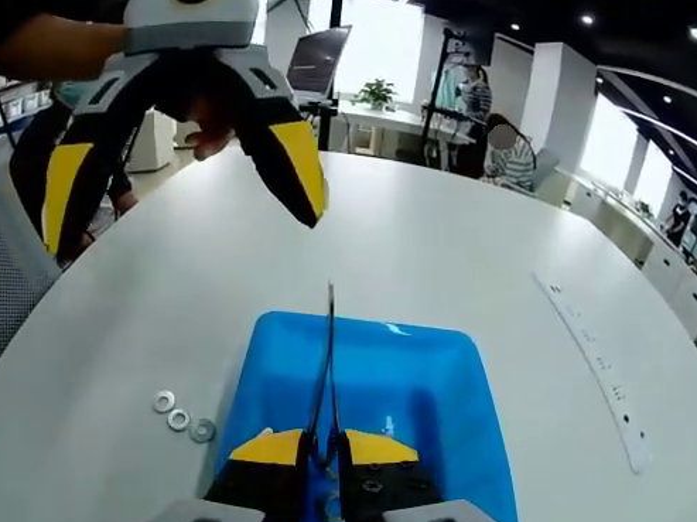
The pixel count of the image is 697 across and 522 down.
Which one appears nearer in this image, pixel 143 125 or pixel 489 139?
pixel 489 139

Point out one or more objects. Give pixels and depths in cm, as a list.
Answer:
- tweezers [330, 355]: 16.0 cm
- container [437, 405]: 16.3 cm

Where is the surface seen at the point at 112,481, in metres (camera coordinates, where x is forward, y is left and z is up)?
(0.089, 0.127, -0.115)

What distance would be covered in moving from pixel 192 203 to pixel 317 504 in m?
0.398

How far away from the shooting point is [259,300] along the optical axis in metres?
0.234

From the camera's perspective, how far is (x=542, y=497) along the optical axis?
4.57 inches

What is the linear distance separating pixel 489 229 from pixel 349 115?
2001mm

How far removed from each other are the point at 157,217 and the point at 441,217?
1.355 ft

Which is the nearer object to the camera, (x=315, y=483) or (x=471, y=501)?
(x=471, y=501)

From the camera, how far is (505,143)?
176.1 centimetres

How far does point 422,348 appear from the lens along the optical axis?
0.164m

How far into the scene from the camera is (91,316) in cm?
18.2

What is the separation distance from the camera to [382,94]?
2807mm

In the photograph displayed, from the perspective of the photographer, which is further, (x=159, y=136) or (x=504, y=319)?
(x=159, y=136)

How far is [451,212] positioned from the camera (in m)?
0.480

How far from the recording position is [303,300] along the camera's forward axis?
24.3 cm

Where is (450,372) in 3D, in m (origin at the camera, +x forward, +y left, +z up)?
(0.162, -0.062, -0.064)

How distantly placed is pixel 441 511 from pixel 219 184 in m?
0.499
